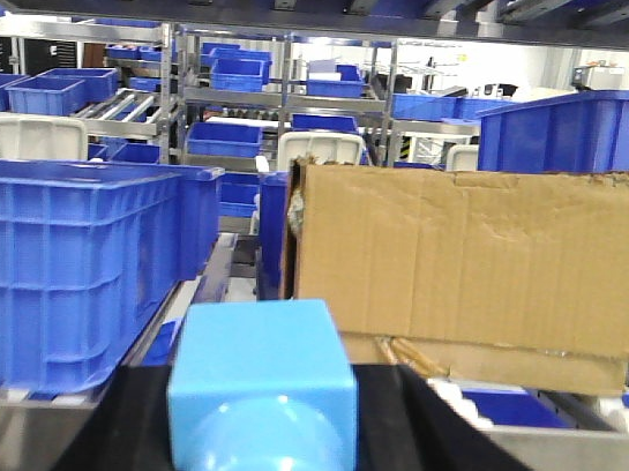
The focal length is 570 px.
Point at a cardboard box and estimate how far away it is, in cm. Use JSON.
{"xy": [479, 263], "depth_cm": 50.3}
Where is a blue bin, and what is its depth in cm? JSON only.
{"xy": [40, 263], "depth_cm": 41.8}
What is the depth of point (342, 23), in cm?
110.3
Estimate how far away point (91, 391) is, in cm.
45.7
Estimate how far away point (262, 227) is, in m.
0.903
